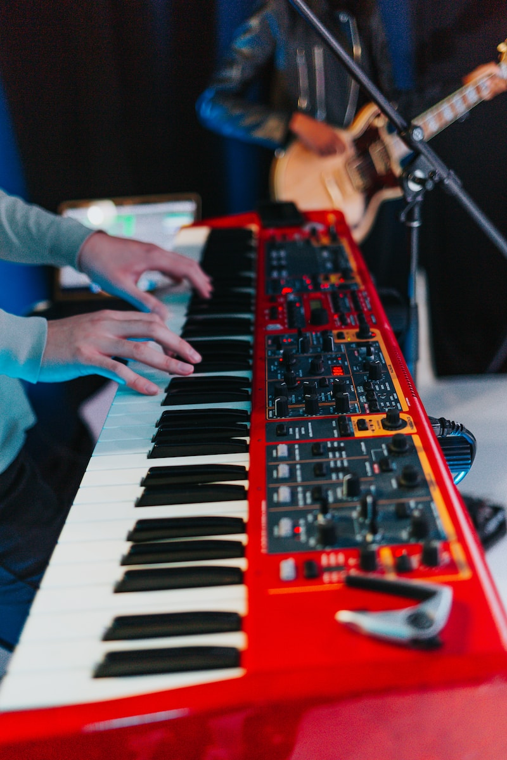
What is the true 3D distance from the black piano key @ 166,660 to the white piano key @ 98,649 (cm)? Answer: My estimate is 4.9 cm.
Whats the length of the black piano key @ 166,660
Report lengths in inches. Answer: It measures roughly 3.6 in.
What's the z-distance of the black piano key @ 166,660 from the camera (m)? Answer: Roughly 0.623 m from the viewpoint.
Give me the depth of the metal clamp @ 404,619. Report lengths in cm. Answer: 60.5 cm or so.
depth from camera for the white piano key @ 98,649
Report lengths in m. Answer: About 0.638 m from the camera.
